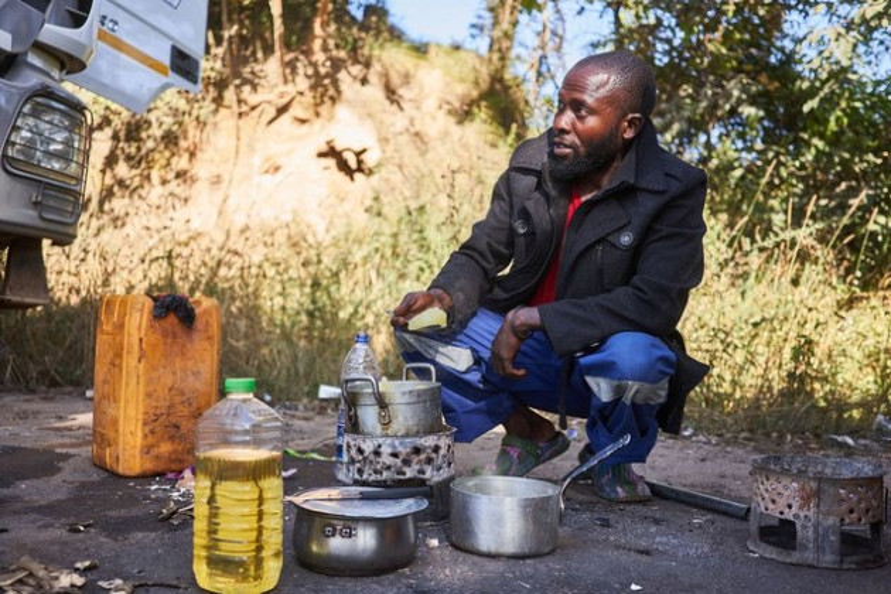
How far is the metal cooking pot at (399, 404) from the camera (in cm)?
276.8
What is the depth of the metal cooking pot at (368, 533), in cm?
232.6
